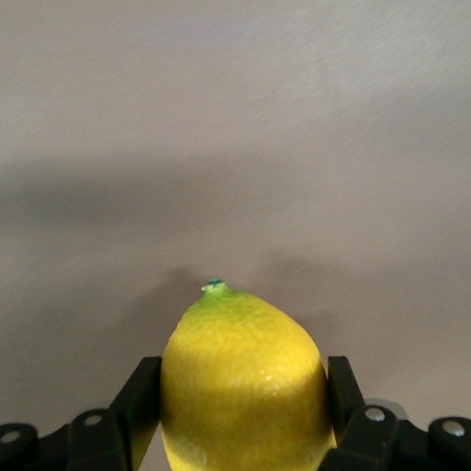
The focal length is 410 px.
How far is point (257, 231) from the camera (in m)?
0.195
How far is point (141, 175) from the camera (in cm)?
18.3
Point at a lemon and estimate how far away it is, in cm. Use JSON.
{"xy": [242, 385], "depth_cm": 12.8}
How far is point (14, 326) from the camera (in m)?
0.196
